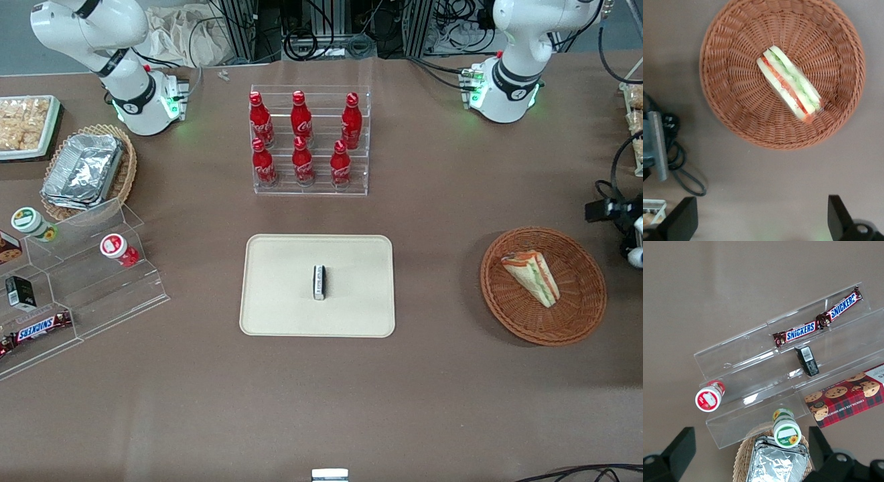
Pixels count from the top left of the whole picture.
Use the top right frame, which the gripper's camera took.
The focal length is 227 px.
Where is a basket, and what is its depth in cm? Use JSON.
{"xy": [729, 101], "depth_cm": 45.3}
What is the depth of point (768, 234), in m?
0.632
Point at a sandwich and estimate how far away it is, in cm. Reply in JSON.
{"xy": [789, 92], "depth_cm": 36.6}
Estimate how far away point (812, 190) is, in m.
0.568
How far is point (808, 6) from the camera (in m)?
0.370
